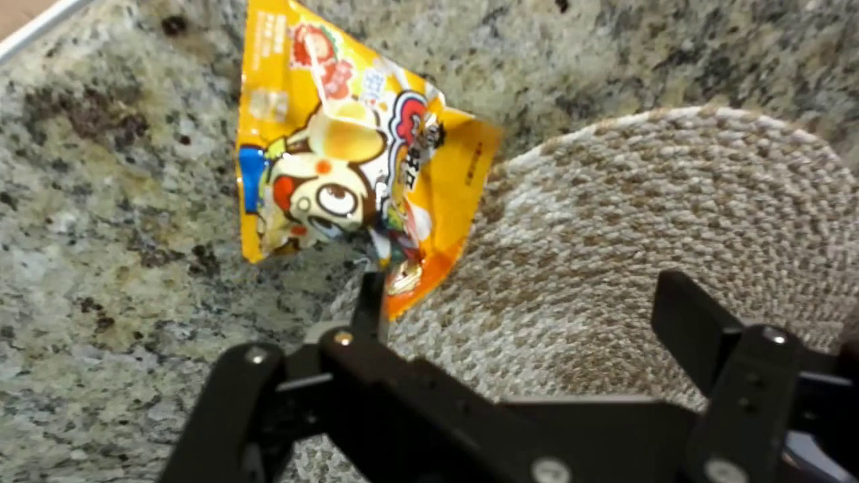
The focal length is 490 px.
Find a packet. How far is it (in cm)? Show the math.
Pixel: (362, 158)
Endpoints: (239, 118), (474, 213)
Size in pixels = √((474 - 239)² + (213 - 118)²) = 253 px
Actual size ≈ 8.8 cm
Distance = focal length · actual size / size in pixels = 490 · 8.8 / 253 = 17.0 cm
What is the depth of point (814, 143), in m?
0.247
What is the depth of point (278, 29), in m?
0.156
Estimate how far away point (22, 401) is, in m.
0.220
